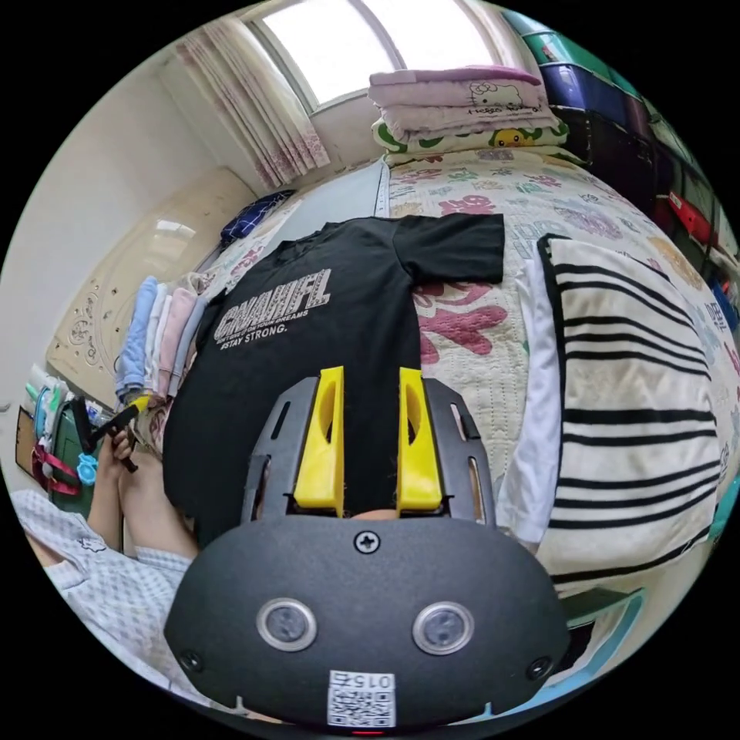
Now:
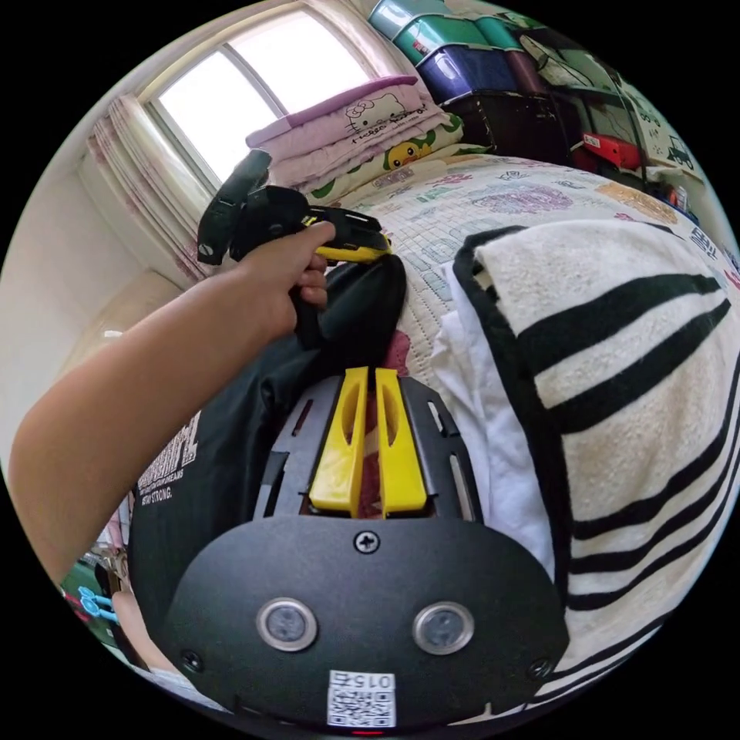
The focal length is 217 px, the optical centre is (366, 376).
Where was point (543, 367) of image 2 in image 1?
[559, 274]
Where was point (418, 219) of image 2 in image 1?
[515, 203]
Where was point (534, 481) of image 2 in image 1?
[552, 320]
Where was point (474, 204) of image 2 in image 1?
[555, 210]
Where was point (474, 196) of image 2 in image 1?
[557, 203]
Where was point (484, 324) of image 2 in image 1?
[544, 265]
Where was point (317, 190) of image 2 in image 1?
[425, 141]
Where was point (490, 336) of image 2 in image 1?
[545, 269]
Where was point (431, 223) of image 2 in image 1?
[523, 210]
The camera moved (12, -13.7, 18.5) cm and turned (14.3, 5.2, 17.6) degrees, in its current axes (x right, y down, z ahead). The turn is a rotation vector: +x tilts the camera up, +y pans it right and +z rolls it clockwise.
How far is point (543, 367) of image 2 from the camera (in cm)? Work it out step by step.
Same point in image 1: (559, 274)
Lens distortion: too large to triangulate
Estimated depth ≈ 6.3 cm
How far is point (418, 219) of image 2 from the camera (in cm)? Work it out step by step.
Same point in image 1: (515, 203)
Lens distortion: too large to triangulate
Estimated depth ≈ 38.8 cm
